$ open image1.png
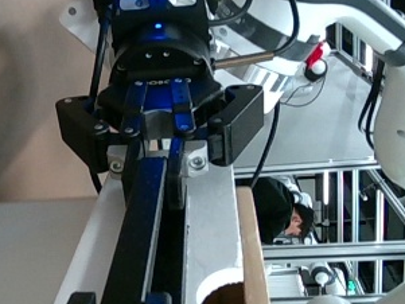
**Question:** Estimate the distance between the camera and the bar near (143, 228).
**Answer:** 8 in.

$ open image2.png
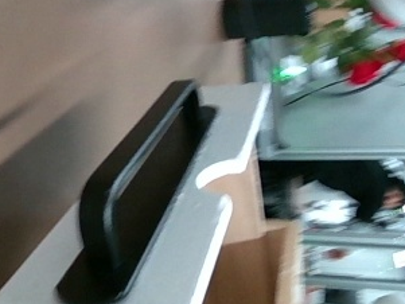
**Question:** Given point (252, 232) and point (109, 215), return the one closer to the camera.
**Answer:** Point (109, 215).

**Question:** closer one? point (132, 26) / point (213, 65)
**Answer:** Point (132, 26).

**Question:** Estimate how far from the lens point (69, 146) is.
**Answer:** 19 in.

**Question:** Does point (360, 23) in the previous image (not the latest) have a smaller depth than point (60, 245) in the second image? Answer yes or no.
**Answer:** No.

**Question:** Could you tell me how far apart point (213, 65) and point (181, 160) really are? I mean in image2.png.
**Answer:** 33 in.

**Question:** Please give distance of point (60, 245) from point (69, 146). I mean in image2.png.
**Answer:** 10 in.

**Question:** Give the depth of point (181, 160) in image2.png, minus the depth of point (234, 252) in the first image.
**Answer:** 2 in.

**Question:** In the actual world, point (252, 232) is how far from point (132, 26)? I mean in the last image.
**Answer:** 13 in.

